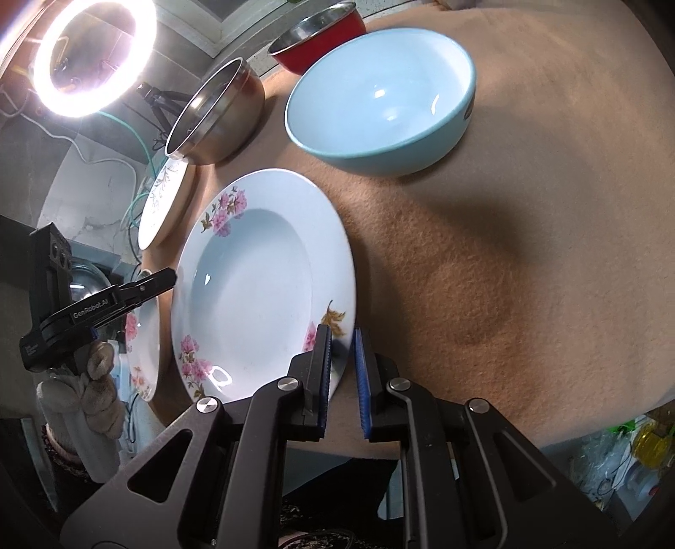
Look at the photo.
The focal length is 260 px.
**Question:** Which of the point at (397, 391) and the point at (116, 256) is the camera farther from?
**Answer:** the point at (116, 256)

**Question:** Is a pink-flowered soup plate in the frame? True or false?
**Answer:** true

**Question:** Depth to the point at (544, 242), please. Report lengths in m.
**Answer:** Maybe 0.102 m.

